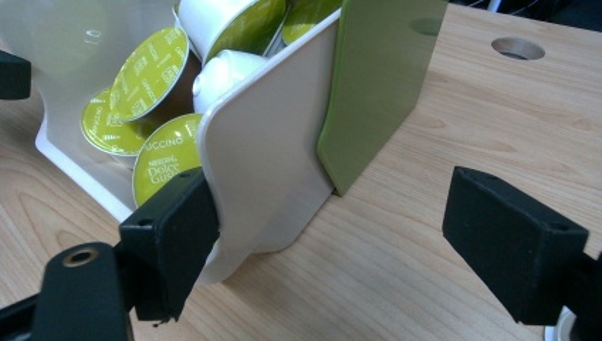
### Tell me: the spot at x=503, y=209 or the capsules @ x=146, y=76, which is nearer the camera? Tell me briefly.
Closer: the spot at x=503, y=209

### Depth to the spot at x=499, y=313, please. Tell me briefly.
Approximately 14.8 cm.

### Which one is more distant from the lens: the spot at x=149, y=26 or the spot at x=236, y=20? Tell me briefly.
The spot at x=149, y=26 is further.

### closer one? the spot at x=14, y=161 / the spot at x=51, y=115
Tell me briefly.
The spot at x=51, y=115 is nearer.

